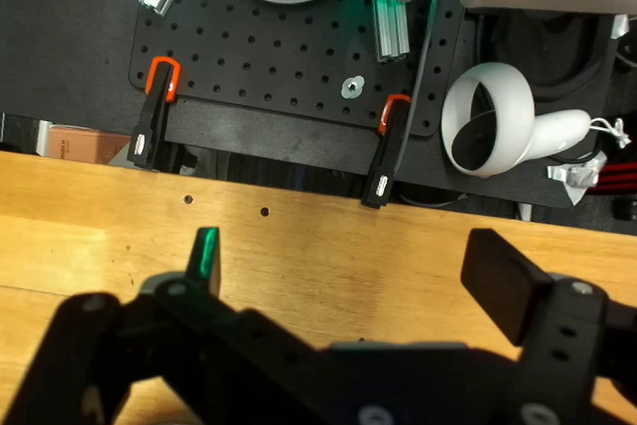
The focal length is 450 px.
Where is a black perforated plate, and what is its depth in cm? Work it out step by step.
Location: (268, 56)
Endpoints: (131, 63), (418, 63)
Size in pixels = 418 − 131 = 287 px
Real size ≈ 28.7 cm
Distance from the camera = focal length × real size ÷ size in pixels = 450 × 28.7 ÷ 287 = 45.0 cm
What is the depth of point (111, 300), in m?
0.11
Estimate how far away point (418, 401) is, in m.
0.08
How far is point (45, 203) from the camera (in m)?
0.50
